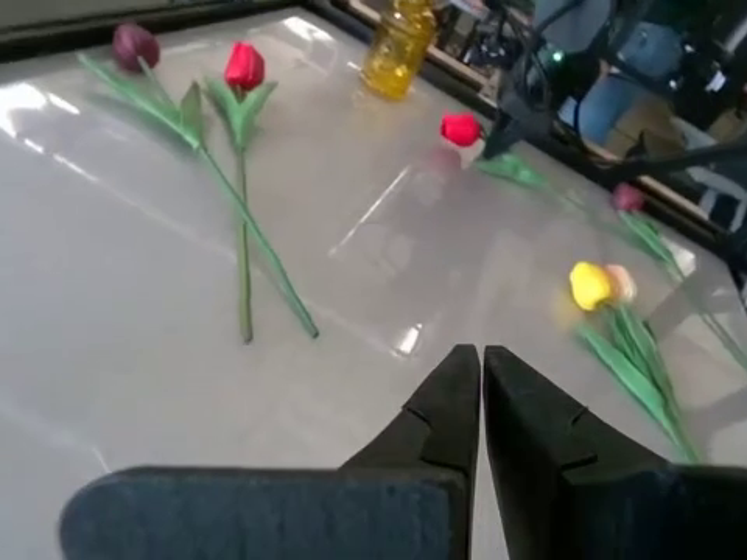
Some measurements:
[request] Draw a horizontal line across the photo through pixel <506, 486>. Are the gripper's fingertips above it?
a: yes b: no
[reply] a
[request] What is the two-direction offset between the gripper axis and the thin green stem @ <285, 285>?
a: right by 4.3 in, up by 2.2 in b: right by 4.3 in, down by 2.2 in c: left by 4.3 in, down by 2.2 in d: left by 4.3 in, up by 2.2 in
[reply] c
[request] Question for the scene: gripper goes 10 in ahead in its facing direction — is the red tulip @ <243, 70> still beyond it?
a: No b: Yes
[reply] b
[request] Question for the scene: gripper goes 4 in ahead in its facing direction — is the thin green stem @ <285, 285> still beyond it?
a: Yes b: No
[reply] a
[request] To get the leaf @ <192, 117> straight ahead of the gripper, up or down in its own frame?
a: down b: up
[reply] b
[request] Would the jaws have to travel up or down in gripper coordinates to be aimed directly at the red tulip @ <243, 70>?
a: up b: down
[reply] a
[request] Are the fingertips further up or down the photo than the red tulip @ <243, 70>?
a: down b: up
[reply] a
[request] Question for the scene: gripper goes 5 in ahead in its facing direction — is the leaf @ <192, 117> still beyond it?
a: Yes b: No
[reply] a
